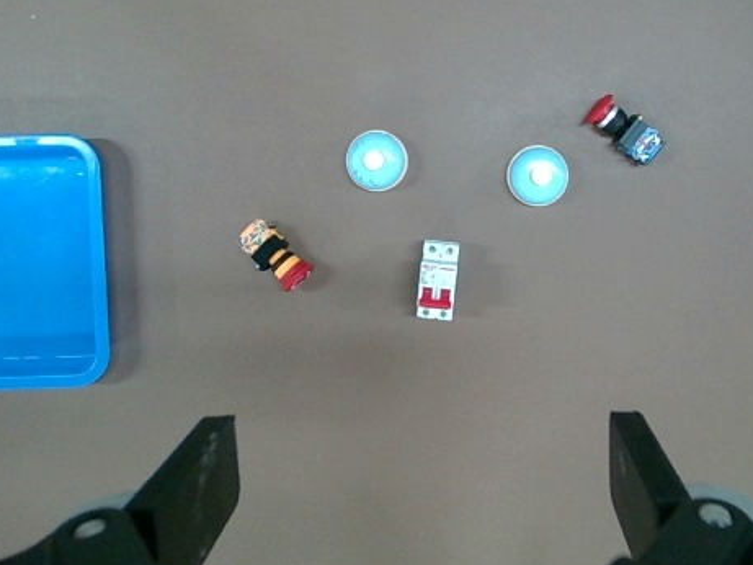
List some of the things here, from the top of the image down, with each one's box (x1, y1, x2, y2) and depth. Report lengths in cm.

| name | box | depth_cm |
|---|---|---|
| light blue round disc | [346, 131, 408, 191] | 63.6 |
| light blue round disc | [506, 145, 568, 206] | 63.3 |
| white circuit breaker | [417, 240, 459, 320] | 62.0 |

